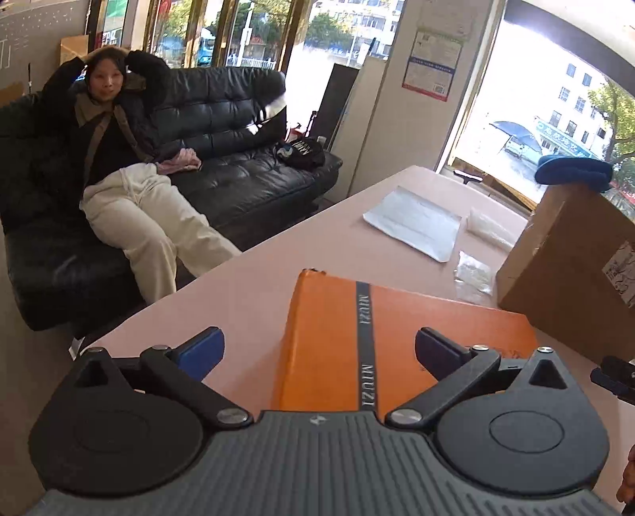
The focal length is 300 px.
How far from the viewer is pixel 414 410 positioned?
2.46 inches

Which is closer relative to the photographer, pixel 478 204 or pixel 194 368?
pixel 194 368

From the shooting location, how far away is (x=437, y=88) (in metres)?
1.415

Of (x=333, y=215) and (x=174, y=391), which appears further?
(x=333, y=215)

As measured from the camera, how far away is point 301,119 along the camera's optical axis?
8.005 ft

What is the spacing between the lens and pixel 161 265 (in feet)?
2.663

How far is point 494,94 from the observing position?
1.527 metres

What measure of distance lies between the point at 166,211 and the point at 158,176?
0.678ft

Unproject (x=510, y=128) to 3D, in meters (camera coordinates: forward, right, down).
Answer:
(1.589, 1.318, -0.902)

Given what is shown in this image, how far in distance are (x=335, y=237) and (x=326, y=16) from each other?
2484mm

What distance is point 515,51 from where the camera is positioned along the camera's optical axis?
1.283 metres

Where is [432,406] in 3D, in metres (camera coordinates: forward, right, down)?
(0.063, 0.028, 0.036)

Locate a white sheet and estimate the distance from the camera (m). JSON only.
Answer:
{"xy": [414, 224], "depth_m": 0.666}

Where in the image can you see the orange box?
[397,337]

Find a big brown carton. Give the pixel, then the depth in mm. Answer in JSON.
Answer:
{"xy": [571, 285], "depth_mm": 411}

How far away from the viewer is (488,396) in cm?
6.1

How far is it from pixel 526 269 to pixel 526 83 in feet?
5.946

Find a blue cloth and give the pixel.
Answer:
(573, 172)

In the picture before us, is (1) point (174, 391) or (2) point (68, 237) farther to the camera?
(2) point (68, 237)

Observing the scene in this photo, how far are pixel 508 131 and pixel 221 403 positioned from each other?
2233mm

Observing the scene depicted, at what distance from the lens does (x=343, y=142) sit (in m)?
2.052
